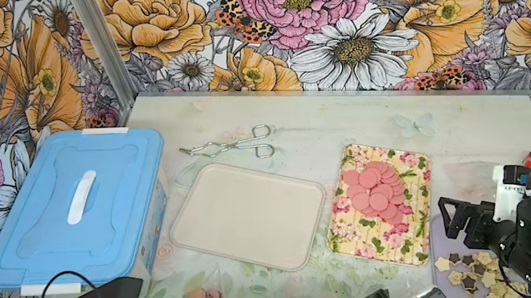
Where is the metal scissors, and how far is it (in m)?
(259, 133), 1.156 m
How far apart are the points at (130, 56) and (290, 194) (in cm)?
58.1
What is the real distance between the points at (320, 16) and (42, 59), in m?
0.613
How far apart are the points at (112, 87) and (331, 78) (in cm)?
59.6
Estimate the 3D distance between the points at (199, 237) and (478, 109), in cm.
79.7
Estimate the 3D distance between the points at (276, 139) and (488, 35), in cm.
60.9
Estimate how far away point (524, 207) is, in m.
0.613
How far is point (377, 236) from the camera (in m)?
0.956
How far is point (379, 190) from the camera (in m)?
1.021
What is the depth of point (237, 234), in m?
0.954
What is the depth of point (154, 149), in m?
0.895
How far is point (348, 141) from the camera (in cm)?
113.5
